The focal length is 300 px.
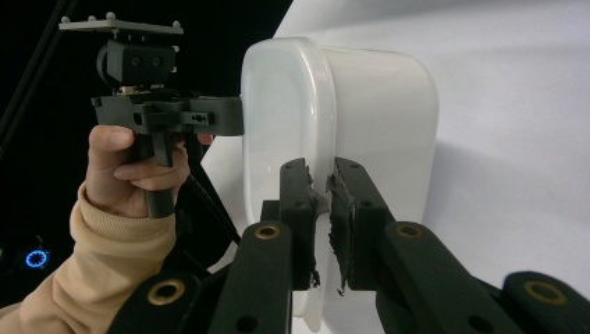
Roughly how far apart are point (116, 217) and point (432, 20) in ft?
1.041

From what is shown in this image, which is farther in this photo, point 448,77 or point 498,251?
point 448,77

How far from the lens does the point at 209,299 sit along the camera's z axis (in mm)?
58

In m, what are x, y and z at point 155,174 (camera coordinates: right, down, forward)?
(-0.125, 0.007, 0.270)

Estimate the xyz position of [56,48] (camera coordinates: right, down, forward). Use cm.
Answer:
(-67.6, -33.7, 85.2)

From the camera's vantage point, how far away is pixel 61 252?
3.430 feet

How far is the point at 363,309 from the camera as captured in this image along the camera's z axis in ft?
0.575

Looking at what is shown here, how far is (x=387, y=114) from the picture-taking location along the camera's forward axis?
0.131 metres

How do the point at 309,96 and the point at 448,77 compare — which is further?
the point at 448,77

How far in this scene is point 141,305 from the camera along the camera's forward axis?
0.167 feet

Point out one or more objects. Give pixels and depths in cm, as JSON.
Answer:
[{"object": "beige sleeve", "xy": [84, 277], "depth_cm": 29.2}]

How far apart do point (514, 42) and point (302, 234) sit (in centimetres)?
17.4

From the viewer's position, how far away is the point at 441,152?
176mm

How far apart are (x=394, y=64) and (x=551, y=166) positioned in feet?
0.270

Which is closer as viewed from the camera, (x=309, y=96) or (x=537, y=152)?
(x=309, y=96)

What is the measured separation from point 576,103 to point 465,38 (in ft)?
0.273

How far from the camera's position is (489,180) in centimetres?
15.0

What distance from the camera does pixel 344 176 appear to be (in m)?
0.093
